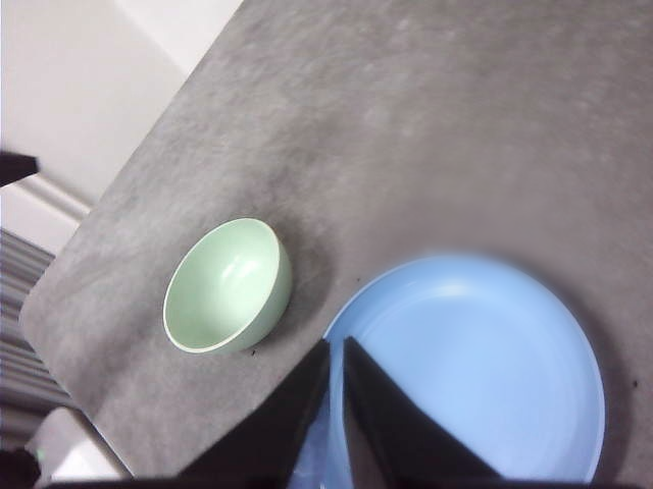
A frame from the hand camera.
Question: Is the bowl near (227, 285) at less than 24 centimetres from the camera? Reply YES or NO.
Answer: NO.

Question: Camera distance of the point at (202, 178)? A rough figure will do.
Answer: That's 64 centimetres.

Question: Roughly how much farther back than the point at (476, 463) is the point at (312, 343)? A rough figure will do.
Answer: 34 centimetres farther.

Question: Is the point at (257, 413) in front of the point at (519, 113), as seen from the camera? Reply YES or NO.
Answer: YES.

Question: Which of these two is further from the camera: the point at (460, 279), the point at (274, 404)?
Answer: Farther: the point at (460, 279)

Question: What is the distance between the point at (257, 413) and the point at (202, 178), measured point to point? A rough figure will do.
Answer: My estimate is 59 centimetres.

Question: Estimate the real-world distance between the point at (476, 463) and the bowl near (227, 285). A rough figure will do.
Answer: 44 centimetres

